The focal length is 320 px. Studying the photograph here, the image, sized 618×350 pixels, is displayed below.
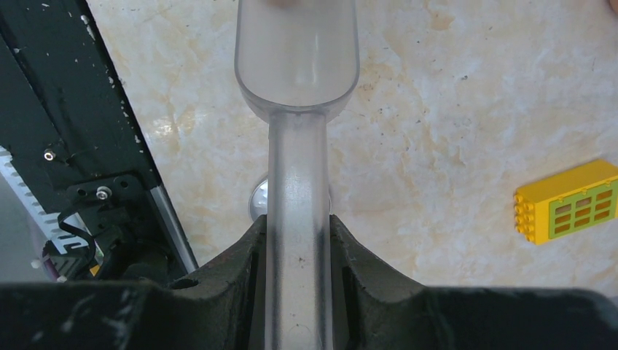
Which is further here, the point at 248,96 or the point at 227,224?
the point at 227,224

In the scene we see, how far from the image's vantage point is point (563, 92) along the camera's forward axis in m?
0.31

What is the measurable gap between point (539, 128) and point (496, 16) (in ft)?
0.43

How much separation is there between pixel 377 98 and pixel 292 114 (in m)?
0.17

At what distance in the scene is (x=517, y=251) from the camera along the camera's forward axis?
16.08 inches

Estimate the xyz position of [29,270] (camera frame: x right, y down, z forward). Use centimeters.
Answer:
(-30.2, 10.1, 33.7)

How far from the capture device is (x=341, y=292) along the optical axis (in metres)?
0.08

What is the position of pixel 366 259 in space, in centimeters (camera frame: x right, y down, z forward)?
(1.7, 2.4, 9.2)

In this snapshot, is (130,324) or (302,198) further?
(302,198)

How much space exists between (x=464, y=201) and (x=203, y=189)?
0.949ft

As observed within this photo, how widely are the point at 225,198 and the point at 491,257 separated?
1.134 feet

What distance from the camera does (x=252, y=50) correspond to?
139mm

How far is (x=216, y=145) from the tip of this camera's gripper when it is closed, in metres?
0.18

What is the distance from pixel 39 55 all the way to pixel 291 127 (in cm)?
24.2

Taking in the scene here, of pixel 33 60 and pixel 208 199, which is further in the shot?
pixel 208 199

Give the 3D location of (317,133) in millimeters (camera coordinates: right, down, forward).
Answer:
(4, -19, 140)

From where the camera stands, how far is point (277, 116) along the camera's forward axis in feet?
0.47

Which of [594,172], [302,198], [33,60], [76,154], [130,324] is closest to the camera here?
[130,324]

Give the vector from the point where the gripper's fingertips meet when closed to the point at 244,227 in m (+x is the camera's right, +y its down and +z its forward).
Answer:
(-0.067, 0.034, 0.197)

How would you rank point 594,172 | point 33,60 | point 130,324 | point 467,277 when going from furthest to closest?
point 467,277, point 594,172, point 33,60, point 130,324

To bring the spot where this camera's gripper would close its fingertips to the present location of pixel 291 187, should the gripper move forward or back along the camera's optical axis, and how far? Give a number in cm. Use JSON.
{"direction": "back", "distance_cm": 2.1}

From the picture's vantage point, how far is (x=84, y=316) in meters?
0.03

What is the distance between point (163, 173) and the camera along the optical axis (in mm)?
307

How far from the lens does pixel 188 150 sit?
29.9cm

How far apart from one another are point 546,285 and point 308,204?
0.49m

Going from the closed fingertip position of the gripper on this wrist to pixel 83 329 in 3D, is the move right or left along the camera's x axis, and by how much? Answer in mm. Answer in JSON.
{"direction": "left", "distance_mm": 18}

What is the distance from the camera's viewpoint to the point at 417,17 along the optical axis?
0.26 metres
